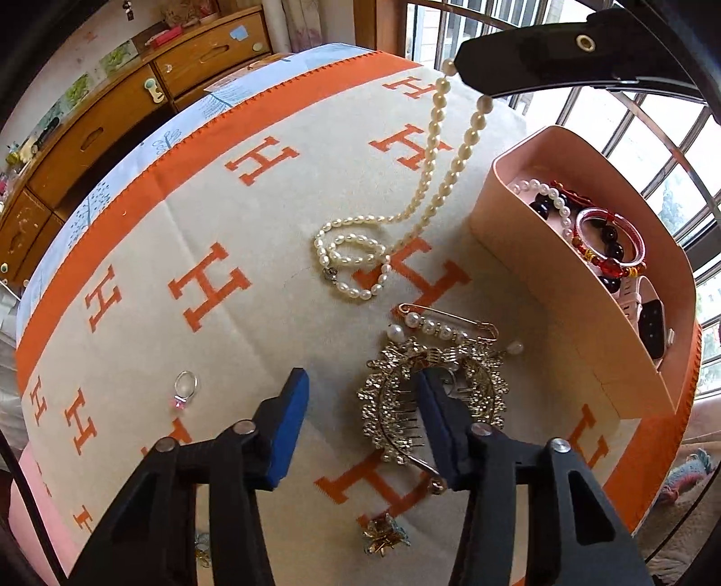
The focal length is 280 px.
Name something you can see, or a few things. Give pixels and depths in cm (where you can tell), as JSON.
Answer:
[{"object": "pink box", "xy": [540, 280], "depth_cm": 12.7}, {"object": "pearl necklace", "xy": [423, 180]}, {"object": "gold hair comb", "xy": [392, 405], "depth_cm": 12.1}, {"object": "orange-and-beige blanket", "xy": [253, 216], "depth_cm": 16.4}]

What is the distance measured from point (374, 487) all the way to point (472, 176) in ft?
0.66

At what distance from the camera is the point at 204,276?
15.2cm

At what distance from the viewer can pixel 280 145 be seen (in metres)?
0.19

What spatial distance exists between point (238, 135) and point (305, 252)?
15.2 centimetres

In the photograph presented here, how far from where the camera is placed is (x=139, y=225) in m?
0.17

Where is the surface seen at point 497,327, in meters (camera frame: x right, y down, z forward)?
(0.074, 0.011, 0.134)

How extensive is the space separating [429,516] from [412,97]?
0.32 metres

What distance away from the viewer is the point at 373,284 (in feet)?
0.48

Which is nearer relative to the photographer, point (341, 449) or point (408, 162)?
point (341, 449)

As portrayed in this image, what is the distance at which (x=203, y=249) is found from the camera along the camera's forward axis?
0.16 m

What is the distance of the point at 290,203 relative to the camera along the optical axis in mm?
166

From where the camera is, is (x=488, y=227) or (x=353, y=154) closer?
(x=488, y=227)

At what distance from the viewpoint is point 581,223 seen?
14.1 centimetres

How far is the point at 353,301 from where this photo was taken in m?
0.14

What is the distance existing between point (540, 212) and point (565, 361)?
9.3 centimetres

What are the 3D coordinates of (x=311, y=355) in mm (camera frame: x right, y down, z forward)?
(-23, 25, 134)
